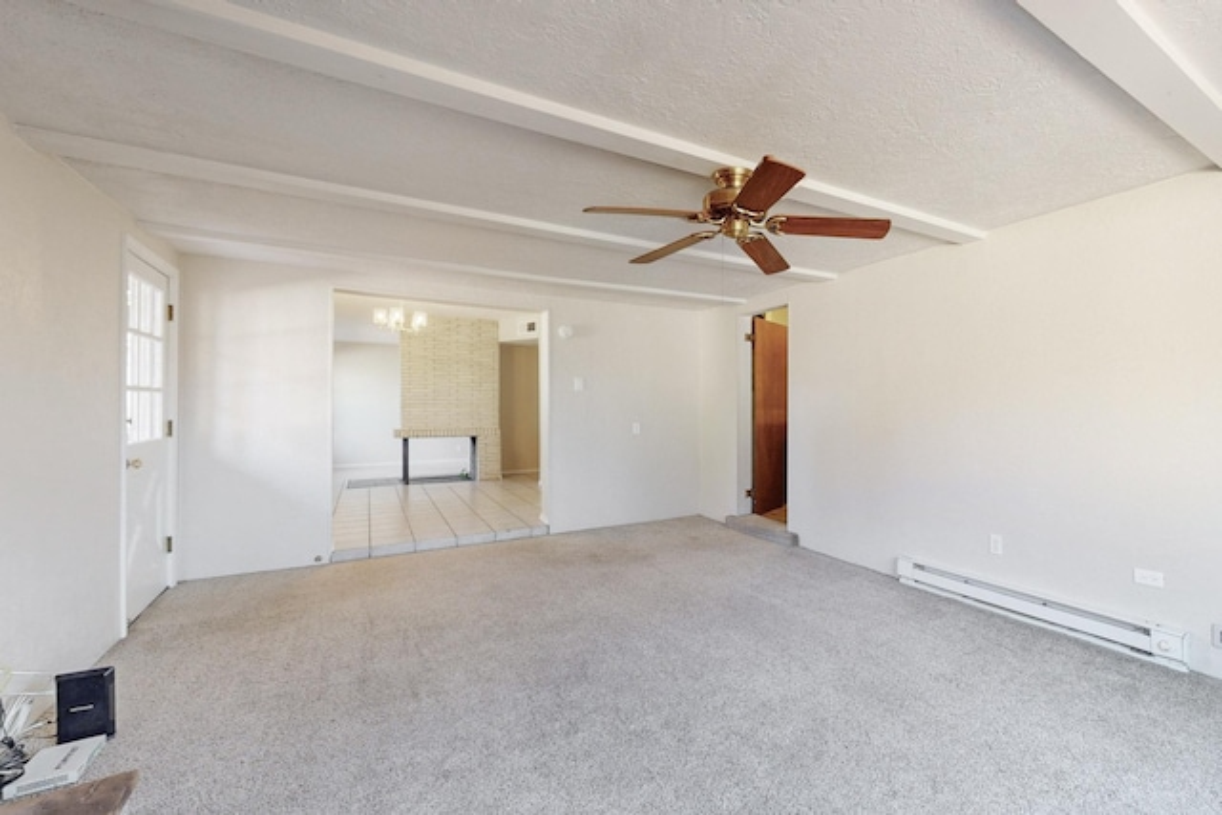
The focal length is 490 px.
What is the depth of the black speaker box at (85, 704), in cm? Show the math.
Edges: (85, 669), (85, 738)
Physical size ≈ 26.0 cm
Apparent size = 738 - 669 = 69 px
Distance = focal length × physical size / apparent size = 490 × 26.0 / 69 = 184.6 cm
